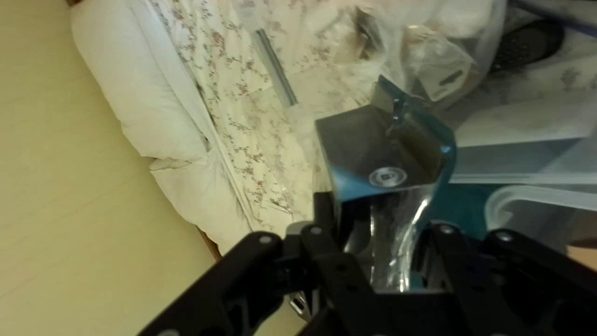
Measured in 3D, the distance from point (500, 271) to point (153, 230) is 1.76 m.
Measured from the camera, the closer of point (263, 198) and point (124, 206) is point (263, 198).
The camera's distance to point (153, 230) comes out to 1.67 m.
Seen from the camera, point (558, 255) lies at a depth of 0.11 m.
distance from point (270, 187) to point (385, 234) is roughly 1.09 m
The distance from the camera to point (500, 271) is 0.11 m.
